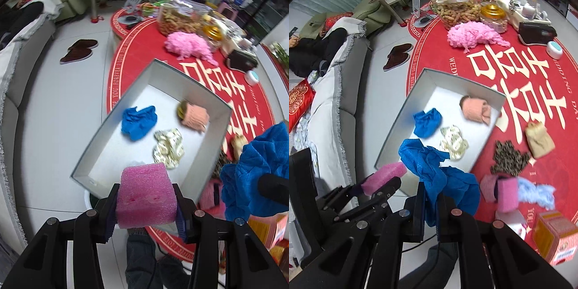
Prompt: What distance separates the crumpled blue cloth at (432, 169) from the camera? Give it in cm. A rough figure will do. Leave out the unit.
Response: 11

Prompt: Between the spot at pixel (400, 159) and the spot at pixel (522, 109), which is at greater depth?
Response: spot at pixel (400, 159)

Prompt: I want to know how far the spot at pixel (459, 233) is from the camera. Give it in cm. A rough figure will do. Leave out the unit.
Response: 6

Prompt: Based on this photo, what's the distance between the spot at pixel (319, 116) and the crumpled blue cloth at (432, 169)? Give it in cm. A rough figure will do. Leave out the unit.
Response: 97

